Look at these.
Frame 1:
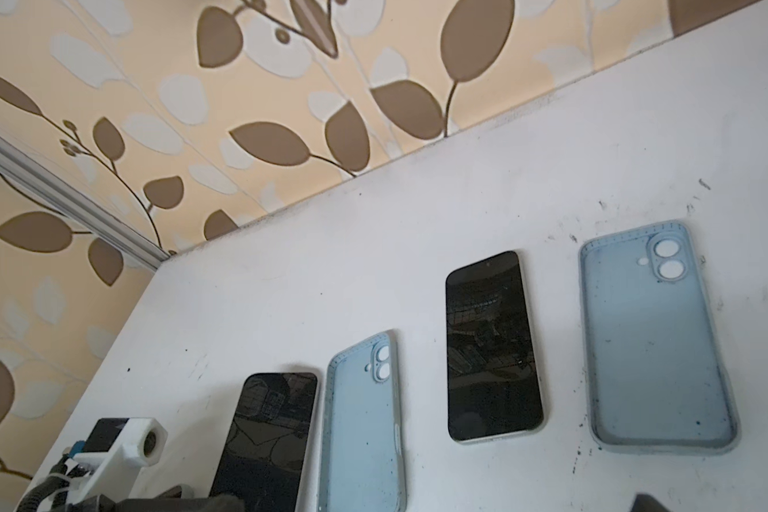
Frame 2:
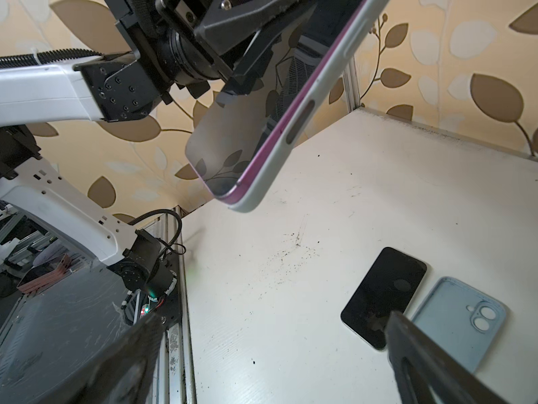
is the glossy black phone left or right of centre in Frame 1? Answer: left
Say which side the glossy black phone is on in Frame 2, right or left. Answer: right
